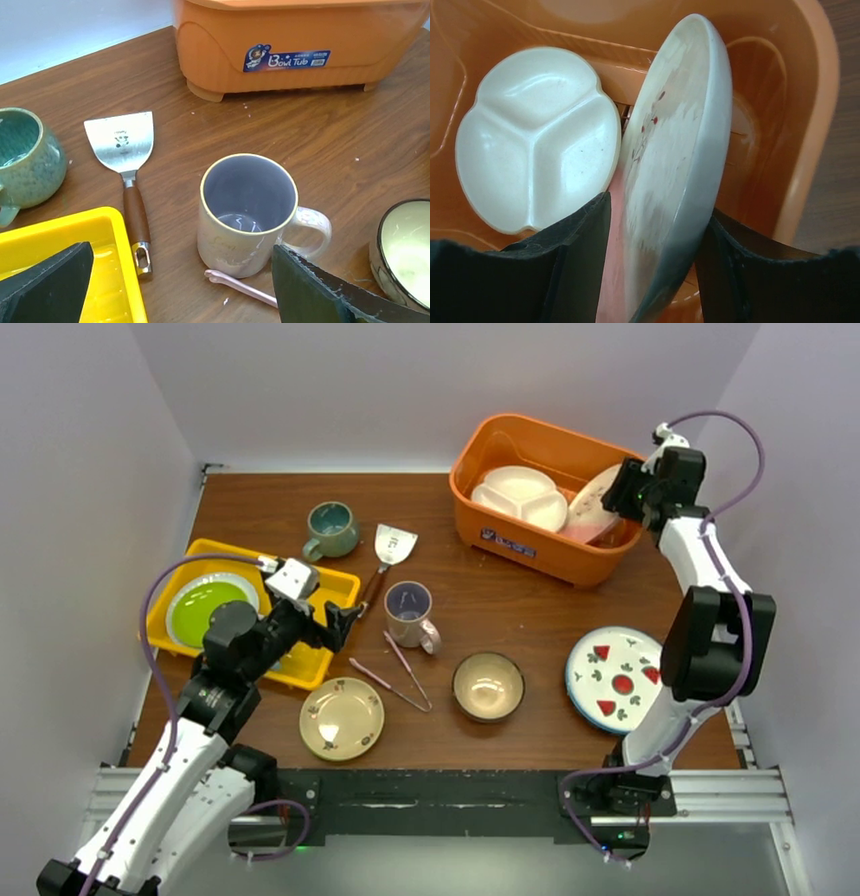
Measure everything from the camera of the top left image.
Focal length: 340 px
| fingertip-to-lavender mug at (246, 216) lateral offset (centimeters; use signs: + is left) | -6.3 |
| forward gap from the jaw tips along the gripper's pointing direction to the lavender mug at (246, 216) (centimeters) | 16.3 |
